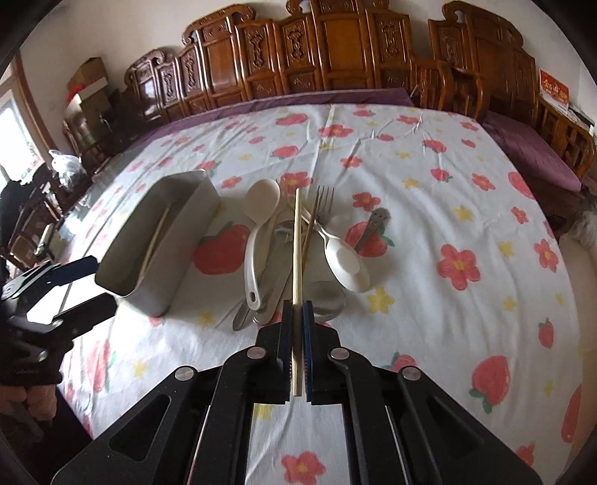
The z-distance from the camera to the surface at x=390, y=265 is 0.216 meters.
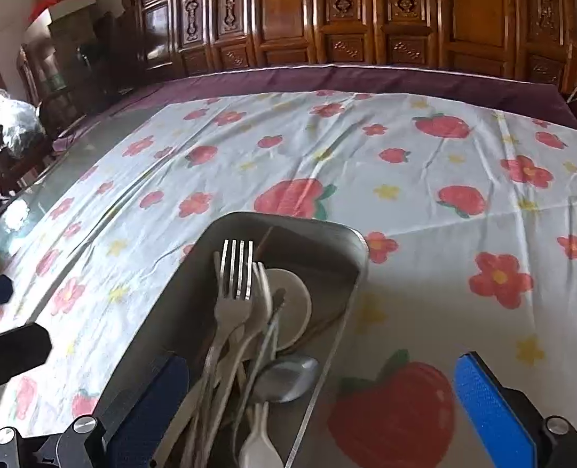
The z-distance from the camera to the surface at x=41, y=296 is 0.318 meters.
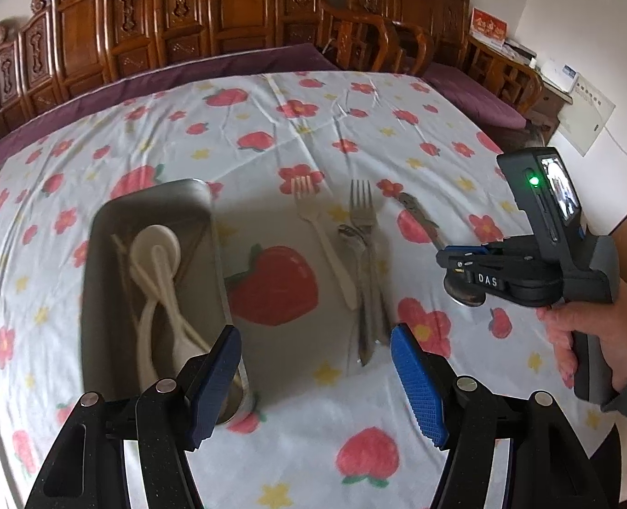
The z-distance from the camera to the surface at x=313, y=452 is 0.173 meters.
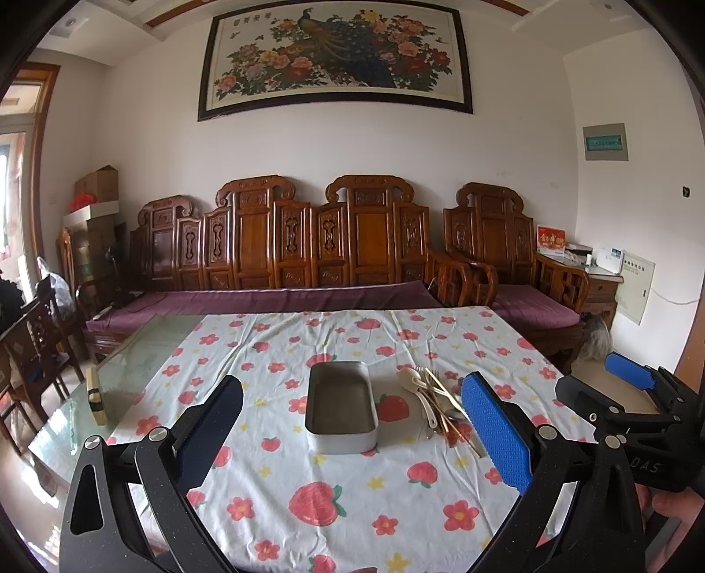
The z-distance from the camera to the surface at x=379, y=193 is 1.505 meters.
